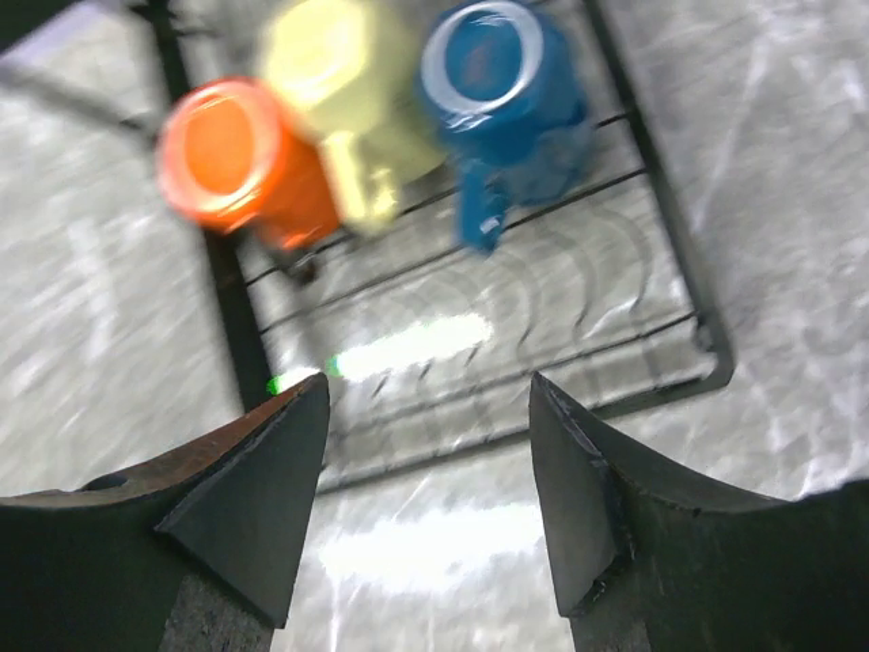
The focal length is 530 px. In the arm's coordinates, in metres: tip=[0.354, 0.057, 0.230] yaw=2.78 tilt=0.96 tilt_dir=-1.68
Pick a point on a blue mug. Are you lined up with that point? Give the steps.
Blue mug: pixel (509, 102)
Spot straight below the gripper: (550, 365)
Error right in the picture ≈ 0.007 m, after correcting for the viewing angle (in raw pixels, the point is left of the landing spot)
Error up in the picture ≈ 0.114 m
Picture right, in the arm's axes = (cos(yaw), sin(yaw)) = (cos(2.78), sin(2.78)) = (-0.935, 0.354)
Picture up, in the arm's axes = (-sin(yaw), cos(yaw)) = (-0.354, -0.935)
Move = error right × picture right + error up × picture up = 0.007 × (-0.935, 0.354) + 0.114 × (-0.354, -0.935) = (-0.047, -0.104) m
New position = tip + move = (0.354, 0.057) + (-0.047, -0.104) = (0.307, -0.047) m
Distance to move = √((-0.047)² + (-0.104)²) = 0.114 m
Lined up (within 0.02 m)? 0.114 ≥ 0.02, so no
